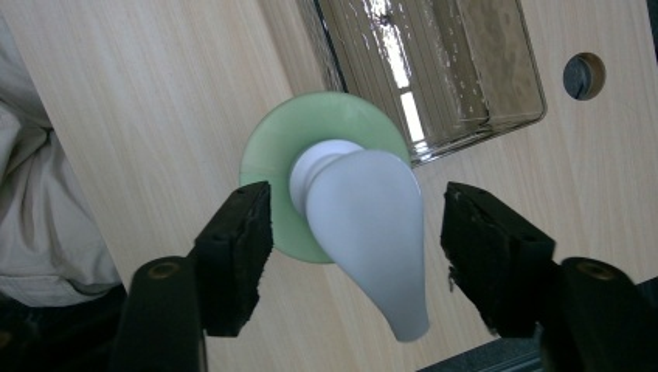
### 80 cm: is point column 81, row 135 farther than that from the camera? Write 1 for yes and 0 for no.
0

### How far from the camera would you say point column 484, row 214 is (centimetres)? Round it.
Approximately 8 cm

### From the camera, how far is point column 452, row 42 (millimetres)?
Approximately 332 mm

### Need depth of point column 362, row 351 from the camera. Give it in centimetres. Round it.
Approximately 36 cm

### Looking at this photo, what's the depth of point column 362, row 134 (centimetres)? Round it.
Approximately 16 cm

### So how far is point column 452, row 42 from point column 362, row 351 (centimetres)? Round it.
Approximately 33 cm

